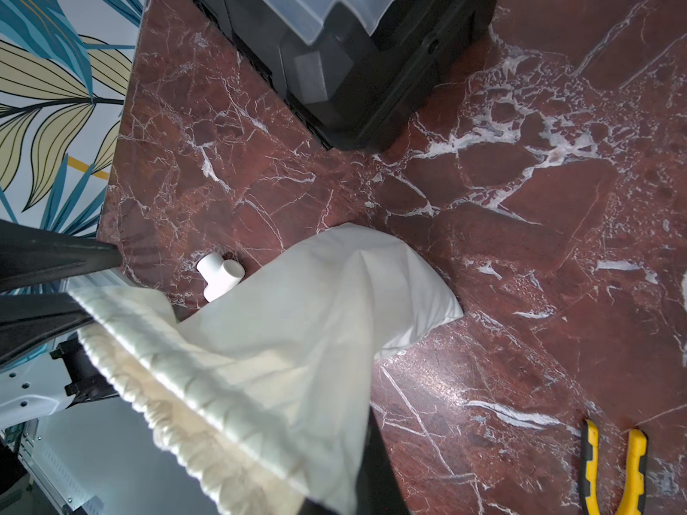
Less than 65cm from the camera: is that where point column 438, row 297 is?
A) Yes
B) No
A

